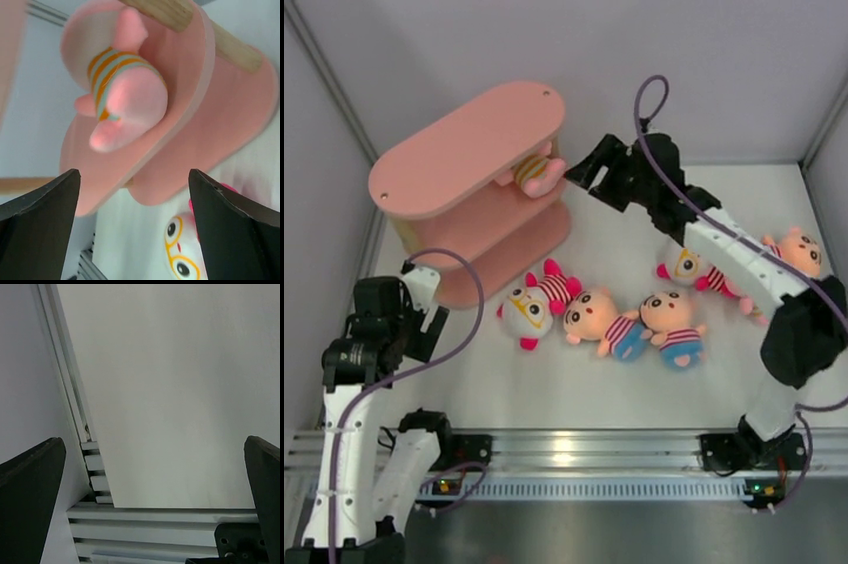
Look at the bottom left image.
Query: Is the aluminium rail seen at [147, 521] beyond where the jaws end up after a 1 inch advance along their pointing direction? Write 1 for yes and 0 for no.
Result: 1
